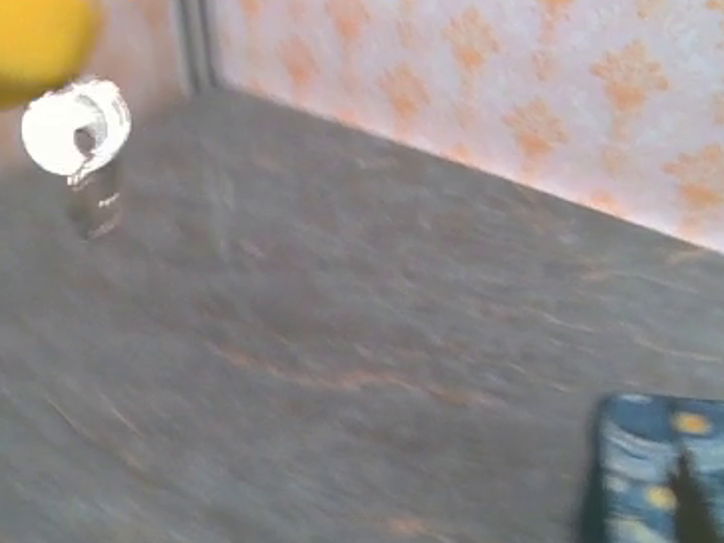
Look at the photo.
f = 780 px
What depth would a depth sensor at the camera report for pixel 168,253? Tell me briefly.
Depth: 60.3 cm.
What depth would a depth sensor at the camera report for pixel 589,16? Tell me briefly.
Depth: 61.4 cm.
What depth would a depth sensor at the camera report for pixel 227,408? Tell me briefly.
Depth: 46.4 cm.
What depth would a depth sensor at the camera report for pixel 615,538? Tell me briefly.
Depth: 30.2 cm.
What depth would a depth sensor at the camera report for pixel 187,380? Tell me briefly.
Depth: 48.4 cm.
